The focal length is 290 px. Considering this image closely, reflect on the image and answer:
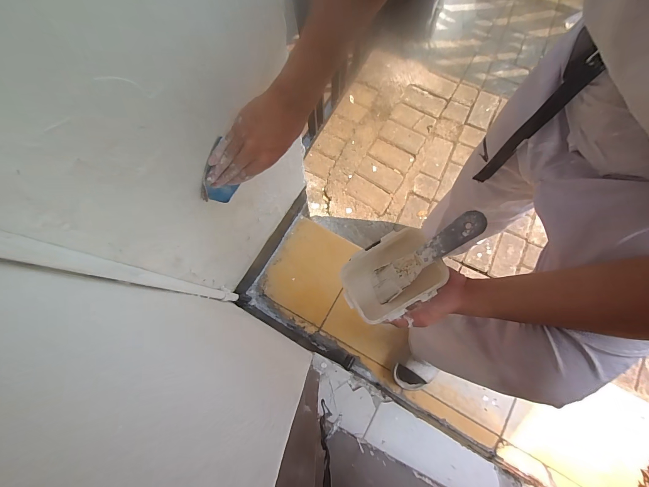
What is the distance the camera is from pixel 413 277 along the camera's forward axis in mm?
418

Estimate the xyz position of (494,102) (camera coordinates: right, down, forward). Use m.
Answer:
(0.773, -0.638, 1.332)

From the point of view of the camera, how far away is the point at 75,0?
19.8 centimetres

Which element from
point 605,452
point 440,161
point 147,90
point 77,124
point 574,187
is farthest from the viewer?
point 440,161

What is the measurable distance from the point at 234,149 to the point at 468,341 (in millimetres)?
488

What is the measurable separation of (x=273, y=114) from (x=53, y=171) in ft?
0.77

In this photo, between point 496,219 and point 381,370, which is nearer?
point 496,219

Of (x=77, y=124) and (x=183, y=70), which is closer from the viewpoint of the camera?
(x=77, y=124)

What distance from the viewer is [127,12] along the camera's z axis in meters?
0.23

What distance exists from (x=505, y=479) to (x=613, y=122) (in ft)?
2.52

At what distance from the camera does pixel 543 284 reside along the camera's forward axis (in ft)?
1.23

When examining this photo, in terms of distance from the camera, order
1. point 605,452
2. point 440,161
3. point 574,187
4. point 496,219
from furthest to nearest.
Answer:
point 440,161 → point 605,452 → point 496,219 → point 574,187

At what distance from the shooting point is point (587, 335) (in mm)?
363

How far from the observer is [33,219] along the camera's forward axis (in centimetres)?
25.2

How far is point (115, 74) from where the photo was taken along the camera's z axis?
9.79 inches

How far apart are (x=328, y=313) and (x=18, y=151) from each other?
819 mm

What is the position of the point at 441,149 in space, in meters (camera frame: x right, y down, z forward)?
(0.529, -0.426, 1.331)

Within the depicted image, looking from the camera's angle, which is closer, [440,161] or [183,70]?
[183,70]

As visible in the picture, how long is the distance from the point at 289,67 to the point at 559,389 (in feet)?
1.77

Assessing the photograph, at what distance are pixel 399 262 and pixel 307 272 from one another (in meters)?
0.58

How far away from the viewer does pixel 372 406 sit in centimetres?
73.5

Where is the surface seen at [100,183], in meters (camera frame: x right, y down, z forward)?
(-0.221, -0.059, 0.289)

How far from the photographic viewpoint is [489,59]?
4.825 ft
